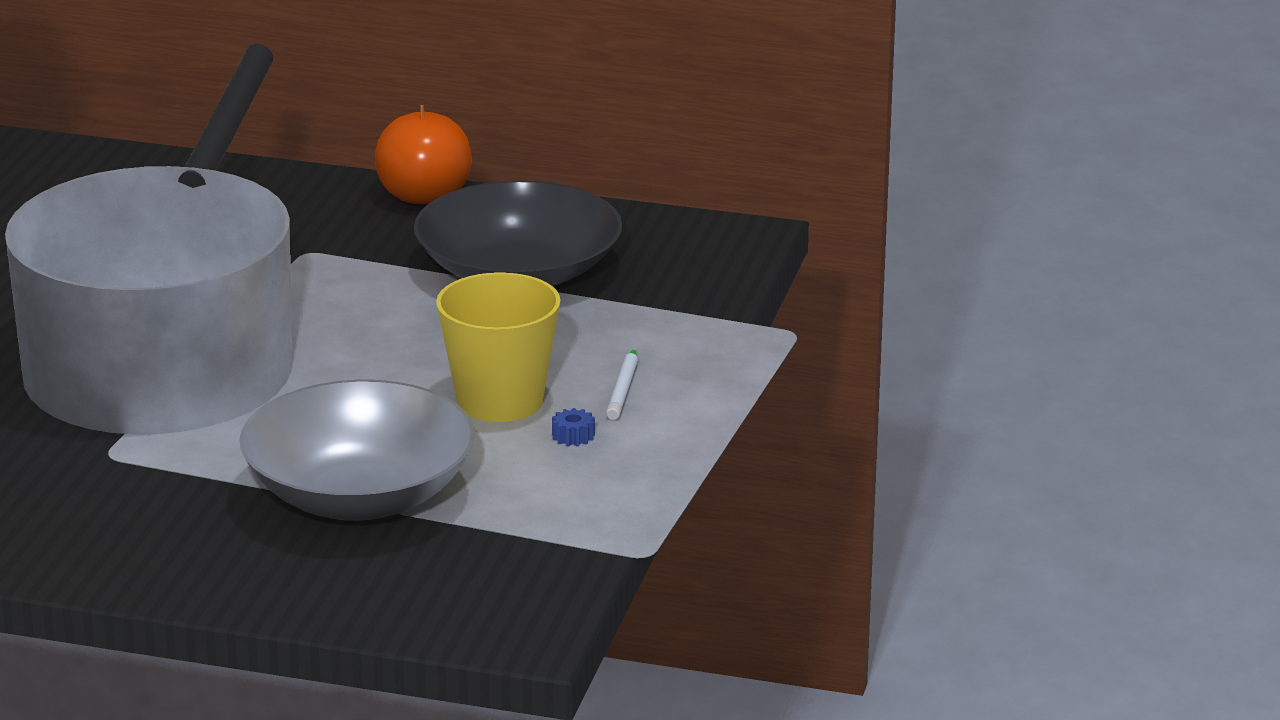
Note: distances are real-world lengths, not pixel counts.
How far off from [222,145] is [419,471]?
35.0 cm

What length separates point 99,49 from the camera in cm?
313.4

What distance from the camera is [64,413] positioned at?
2.43 metres

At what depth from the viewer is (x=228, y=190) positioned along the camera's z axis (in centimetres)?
252.4

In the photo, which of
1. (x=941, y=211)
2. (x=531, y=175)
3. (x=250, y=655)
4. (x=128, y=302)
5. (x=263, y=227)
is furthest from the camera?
(x=941, y=211)

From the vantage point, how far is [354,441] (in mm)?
2384

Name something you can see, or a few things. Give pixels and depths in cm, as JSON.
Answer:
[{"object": "cup", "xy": [499, 342], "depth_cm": 238.8}, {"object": "pen", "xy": [622, 385], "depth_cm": 246.0}]

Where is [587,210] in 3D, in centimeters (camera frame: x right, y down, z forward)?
(-4.1, -11.6, 267.3)

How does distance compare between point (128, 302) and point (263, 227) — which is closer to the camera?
point (128, 302)

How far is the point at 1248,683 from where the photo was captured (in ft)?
10.71

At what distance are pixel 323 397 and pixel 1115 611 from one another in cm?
122.2

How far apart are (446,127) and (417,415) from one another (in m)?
0.40

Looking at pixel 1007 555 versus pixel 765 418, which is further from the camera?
pixel 1007 555

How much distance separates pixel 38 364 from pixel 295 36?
0.72 metres

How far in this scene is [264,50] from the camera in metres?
2.65

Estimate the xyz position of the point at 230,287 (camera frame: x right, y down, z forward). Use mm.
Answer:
(-283, -50, 2384)

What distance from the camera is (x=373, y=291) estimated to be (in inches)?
102.69

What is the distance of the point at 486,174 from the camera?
308.9 cm
